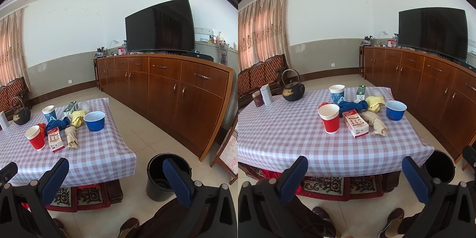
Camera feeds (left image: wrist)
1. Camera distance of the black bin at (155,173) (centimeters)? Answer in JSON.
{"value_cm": 61.9}
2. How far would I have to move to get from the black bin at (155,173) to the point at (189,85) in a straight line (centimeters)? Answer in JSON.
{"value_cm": 67.4}
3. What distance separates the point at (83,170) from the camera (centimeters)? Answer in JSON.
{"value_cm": 30.2}
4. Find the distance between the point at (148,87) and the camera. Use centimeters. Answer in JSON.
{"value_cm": 113.5}
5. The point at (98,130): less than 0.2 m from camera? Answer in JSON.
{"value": false}
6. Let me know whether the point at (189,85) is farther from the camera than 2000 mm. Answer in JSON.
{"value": false}
